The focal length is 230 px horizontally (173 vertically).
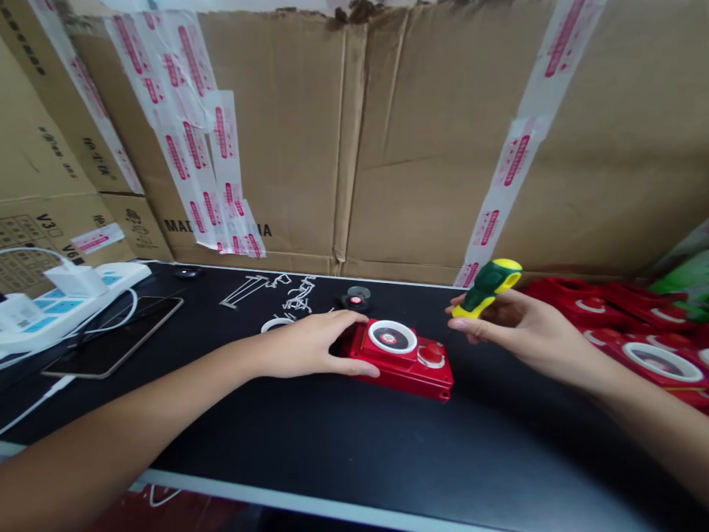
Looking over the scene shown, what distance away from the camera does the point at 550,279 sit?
18.53 inches

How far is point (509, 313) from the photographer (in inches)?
10.72

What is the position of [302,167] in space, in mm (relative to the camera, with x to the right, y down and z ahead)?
(-86, -211, 365)

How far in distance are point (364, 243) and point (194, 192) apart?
34.0 cm

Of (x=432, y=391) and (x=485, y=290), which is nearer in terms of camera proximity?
(x=485, y=290)

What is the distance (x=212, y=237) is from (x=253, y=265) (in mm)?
115

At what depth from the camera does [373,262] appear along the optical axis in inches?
19.52

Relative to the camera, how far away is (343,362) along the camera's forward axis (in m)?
0.241

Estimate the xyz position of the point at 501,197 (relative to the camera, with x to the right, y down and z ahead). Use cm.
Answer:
(23.1, -14.6, 40.6)

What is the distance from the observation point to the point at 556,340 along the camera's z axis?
23.0 centimetres

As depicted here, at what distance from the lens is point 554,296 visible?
46.4 cm

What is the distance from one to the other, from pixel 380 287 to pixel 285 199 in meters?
0.282

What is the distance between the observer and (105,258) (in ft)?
1.370

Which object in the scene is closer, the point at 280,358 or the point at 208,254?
the point at 280,358

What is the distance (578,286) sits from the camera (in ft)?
1.524

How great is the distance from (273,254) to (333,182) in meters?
0.228

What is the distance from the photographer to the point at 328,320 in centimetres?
26.4

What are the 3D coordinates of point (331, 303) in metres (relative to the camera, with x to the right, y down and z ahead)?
(-0.042, 0.087, 0.403)

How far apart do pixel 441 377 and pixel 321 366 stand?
5.02 inches

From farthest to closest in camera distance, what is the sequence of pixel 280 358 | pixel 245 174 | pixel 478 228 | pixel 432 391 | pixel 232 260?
pixel 232 260 > pixel 478 228 > pixel 245 174 > pixel 432 391 > pixel 280 358

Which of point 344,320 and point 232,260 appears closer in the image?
point 344,320

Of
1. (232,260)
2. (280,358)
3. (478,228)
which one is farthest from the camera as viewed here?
(232,260)

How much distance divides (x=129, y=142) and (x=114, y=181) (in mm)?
95
